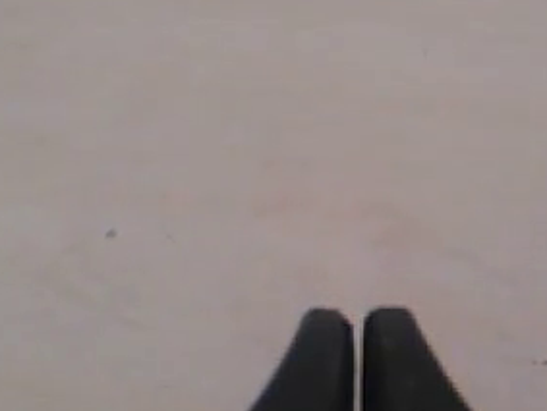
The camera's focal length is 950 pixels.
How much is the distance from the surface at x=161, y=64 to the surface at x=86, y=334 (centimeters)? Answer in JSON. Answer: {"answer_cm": 19.3}
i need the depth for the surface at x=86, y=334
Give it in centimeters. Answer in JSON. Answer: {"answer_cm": 36.5}
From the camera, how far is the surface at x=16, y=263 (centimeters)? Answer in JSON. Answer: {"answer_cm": 39.5}
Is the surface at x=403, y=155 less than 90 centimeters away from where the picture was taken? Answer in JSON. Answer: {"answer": true}
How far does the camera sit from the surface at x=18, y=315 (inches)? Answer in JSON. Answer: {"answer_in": 14.7}
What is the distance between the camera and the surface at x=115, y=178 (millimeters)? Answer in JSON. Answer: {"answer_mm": 437}
